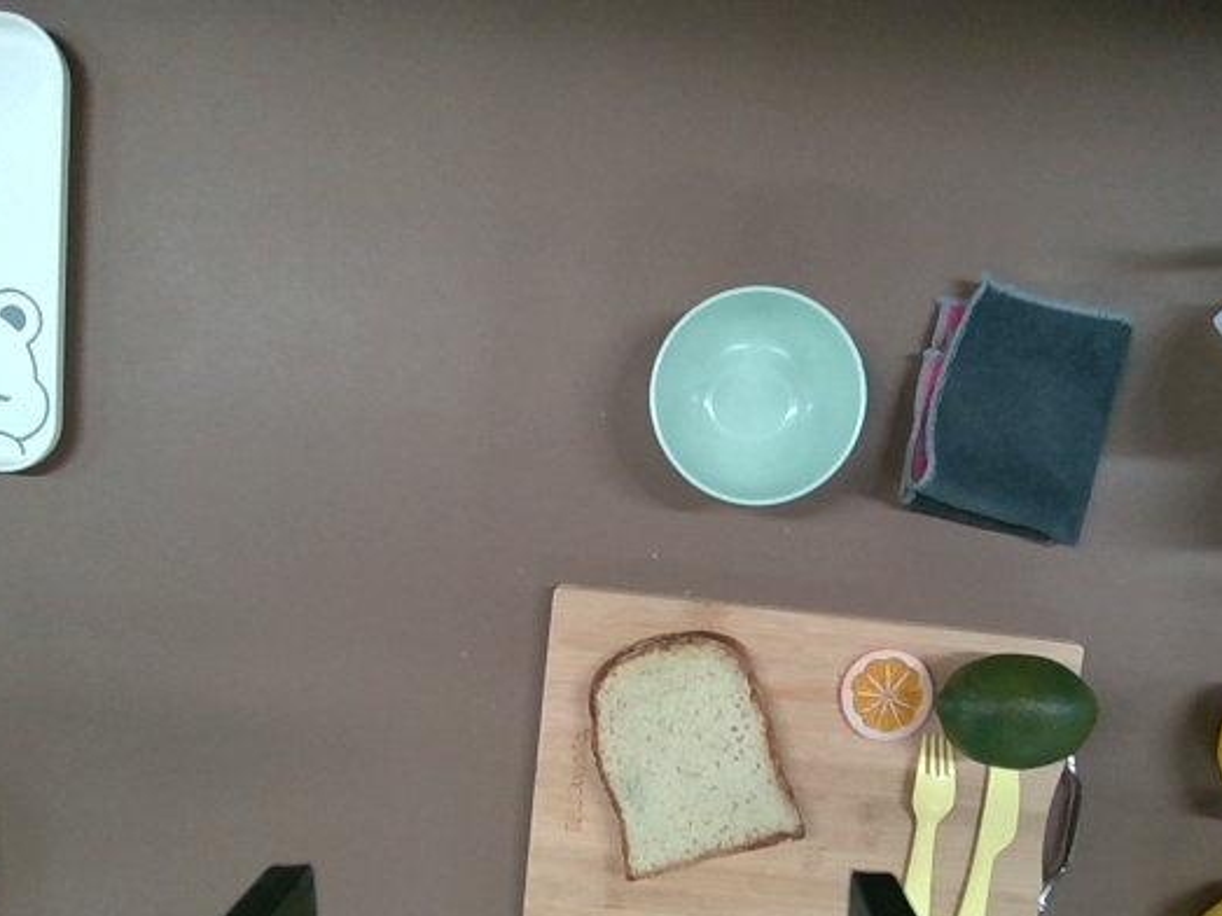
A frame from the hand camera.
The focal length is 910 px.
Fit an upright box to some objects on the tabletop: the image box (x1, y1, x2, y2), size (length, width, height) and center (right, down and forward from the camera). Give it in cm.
- dark blue cloth: [902, 278, 1133, 544]; [14.1, 11.6, 3.4]; [24.1, -2.8, 53.8] cm
- mint green bowl: [650, 285, 867, 505]; [12.0, 12.0, 4.3]; [8.5, -3.6, 54.3] cm

